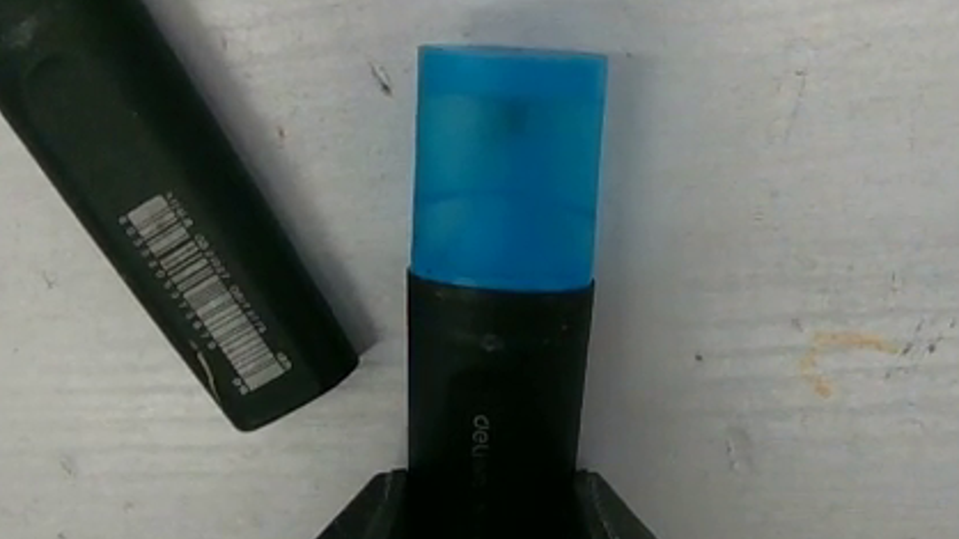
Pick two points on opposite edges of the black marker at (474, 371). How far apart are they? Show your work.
True size: about 2.6 cm
Opposite edges: (409, 368), (583, 377)
Size in the image = sqrt((583 - 409)^2 + (377 - 368)^2) = 174 px
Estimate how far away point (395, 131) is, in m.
0.136
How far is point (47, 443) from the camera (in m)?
0.159
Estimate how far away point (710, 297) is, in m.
0.138
